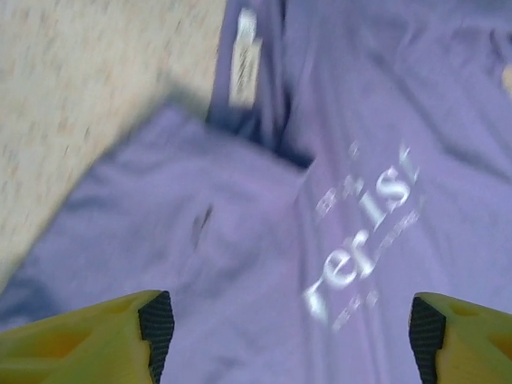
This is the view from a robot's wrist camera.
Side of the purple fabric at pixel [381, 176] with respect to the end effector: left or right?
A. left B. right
B. right
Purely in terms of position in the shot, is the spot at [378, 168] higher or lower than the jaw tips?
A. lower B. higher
B. higher
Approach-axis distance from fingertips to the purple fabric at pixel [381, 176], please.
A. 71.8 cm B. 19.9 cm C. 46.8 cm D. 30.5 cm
B. 19.9 cm
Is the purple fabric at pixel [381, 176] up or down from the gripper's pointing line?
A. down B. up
A. down
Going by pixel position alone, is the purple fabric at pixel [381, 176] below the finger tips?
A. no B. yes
A. no
